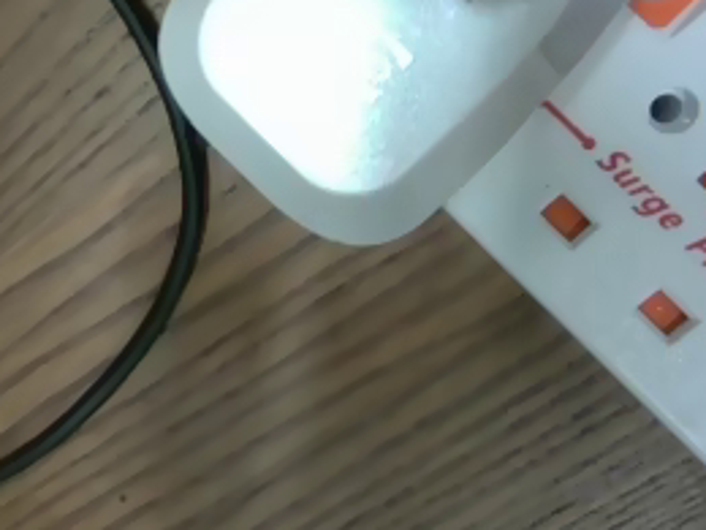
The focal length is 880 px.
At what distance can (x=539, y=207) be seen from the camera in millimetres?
156

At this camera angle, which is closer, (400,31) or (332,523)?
(400,31)

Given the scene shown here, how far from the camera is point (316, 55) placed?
4.76 inches

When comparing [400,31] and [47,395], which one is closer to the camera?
[400,31]

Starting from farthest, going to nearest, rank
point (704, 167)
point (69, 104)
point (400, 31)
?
point (69, 104) → point (704, 167) → point (400, 31)

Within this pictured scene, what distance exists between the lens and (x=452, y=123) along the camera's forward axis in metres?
0.123

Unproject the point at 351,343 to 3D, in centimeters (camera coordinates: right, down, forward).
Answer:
(-0.1, 1.6, 19.0)

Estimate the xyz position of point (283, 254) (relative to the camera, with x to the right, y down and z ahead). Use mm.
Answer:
(-15, -2, 187)

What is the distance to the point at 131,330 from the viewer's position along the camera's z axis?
0.628 ft

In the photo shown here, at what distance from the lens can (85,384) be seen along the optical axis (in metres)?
0.195

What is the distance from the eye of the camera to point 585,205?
6.14 inches

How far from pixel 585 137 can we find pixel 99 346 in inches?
4.26

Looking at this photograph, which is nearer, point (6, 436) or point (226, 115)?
point (226, 115)

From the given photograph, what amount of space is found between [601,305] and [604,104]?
3.3cm

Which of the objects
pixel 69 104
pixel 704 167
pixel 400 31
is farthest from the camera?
pixel 69 104

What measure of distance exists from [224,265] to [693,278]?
8.7 centimetres

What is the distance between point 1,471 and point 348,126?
12.7 cm

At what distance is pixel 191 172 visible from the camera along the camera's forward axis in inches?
7.14

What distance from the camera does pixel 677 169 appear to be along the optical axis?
154 mm

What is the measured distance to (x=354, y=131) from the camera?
0.123 meters

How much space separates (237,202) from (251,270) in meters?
0.015

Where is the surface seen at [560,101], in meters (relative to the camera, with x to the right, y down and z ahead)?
(0.032, -0.026, 0.153)

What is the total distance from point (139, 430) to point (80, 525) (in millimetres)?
29
